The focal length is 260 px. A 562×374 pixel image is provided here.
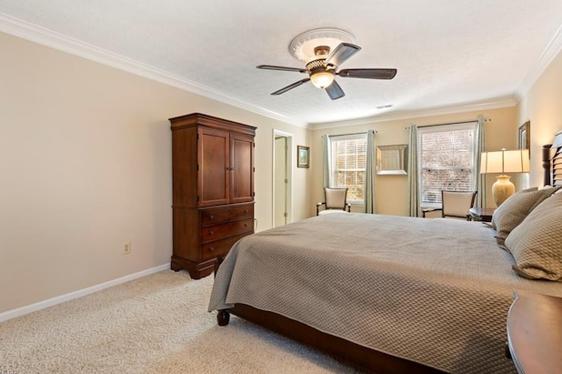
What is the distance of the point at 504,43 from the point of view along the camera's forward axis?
2.52m

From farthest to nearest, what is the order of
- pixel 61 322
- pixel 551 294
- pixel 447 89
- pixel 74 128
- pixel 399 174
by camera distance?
pixel 399 174, pixel 447 89, pixel 74 128, pixel 61 322, pixel 551 294

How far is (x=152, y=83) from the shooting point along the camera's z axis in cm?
317

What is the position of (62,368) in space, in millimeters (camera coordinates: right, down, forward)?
(-1359, 1121, 1617)

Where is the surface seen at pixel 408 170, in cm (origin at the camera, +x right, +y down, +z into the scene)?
(245, -32, 507)

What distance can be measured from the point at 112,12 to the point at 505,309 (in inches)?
123

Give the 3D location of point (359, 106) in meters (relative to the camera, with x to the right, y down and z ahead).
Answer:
(1.39, -1.43, 4.67)

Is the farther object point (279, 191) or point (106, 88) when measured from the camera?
point (279, 191)

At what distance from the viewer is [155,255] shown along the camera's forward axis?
10.7ft

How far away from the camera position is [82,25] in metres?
2.22

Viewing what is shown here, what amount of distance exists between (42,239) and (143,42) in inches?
81.1

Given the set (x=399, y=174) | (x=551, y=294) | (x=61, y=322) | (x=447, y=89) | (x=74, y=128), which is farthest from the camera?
(x=399, y=174)

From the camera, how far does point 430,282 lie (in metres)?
1.32

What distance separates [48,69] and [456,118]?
576 cm

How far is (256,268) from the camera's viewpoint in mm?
1904

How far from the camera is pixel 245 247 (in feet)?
6.54

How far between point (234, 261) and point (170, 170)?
1903 mm

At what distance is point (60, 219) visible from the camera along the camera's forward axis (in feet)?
8.08

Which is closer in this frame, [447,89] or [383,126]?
[447,89]

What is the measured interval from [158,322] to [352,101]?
13.1ft

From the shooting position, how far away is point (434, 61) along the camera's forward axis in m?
2.89

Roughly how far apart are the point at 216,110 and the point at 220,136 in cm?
86
